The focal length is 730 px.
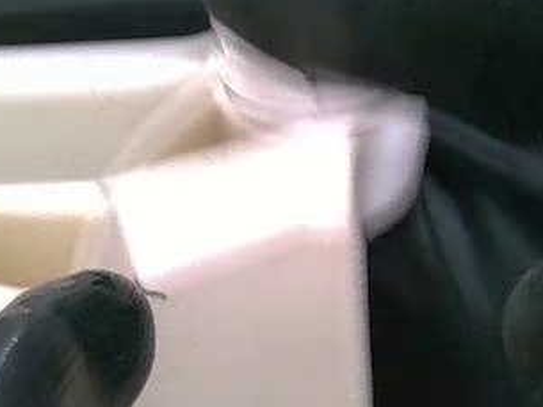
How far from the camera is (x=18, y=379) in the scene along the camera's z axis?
66mm

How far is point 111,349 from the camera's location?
85 millimetres

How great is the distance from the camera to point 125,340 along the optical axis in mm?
90

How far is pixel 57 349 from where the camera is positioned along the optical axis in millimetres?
73
